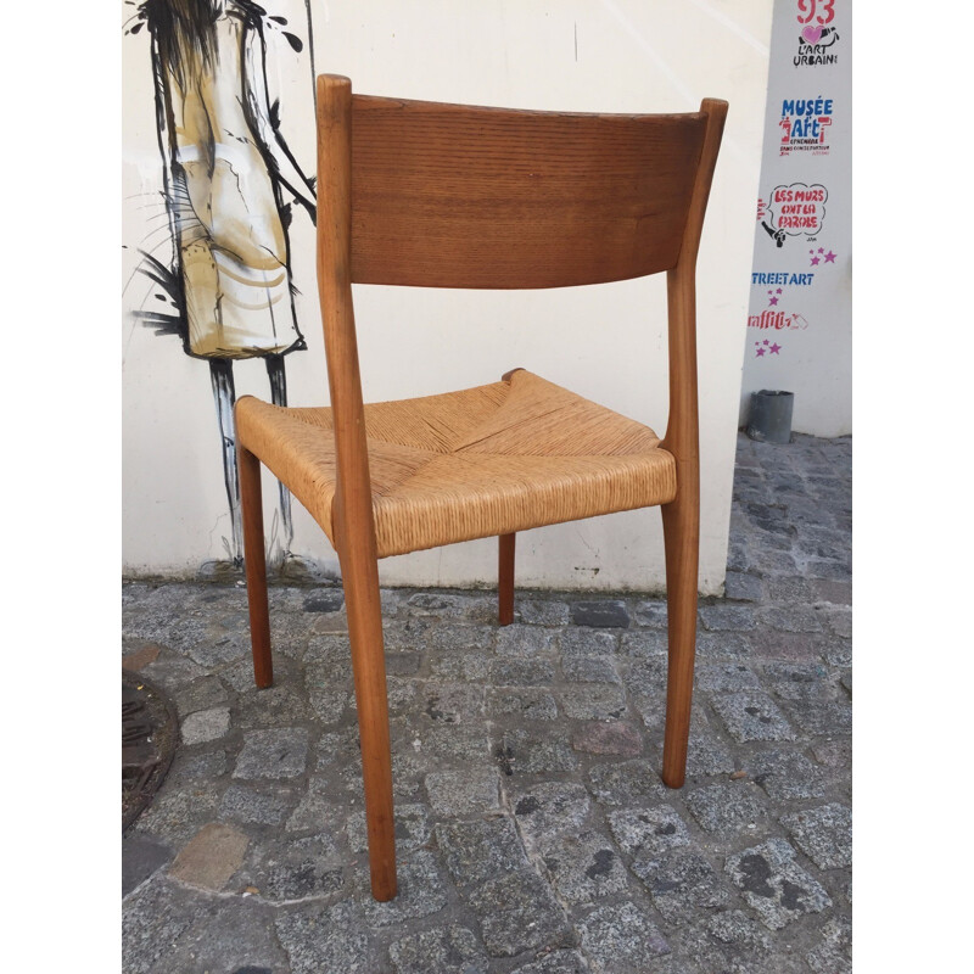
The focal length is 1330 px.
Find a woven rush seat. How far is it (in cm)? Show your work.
Location: (468, 460)
Edge pixels: (241, 442), (672, 464)
Span in pixels = sqrt((672 - 241)^2 + (464 - 442)^2) = 432 px
Real span: about 47.0 cm
Distance = focal length * real span / span in pixels = 1330 * 47.0 / 432 = 144.7 cm
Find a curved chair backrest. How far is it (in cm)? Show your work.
Location: (515, 195)
Edge pixels: (352, 195), (690, 192)
Span in pixels = sqrt((690 - 352)^2 + (195 - 192)^2) = 338 px
Real span: about 31.3 cm
Distance = focal length * real span / span in pixels = 1330 * 31.3 / 338 = 123.2 cm
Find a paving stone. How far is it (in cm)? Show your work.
Location: (776, 883)
Edge pixels: (737, 854), (819, 912)
Span in pixels = sqrt((819 - 737)^2 + (912 - 854)^2) = 100 px
Real span: about 10.5 cm
Distance = focal length * real span / span in pixels = 1330 * 10.5 / 100 = 139.7 cm
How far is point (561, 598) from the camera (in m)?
2.074
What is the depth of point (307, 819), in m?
1.474
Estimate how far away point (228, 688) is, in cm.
175.3
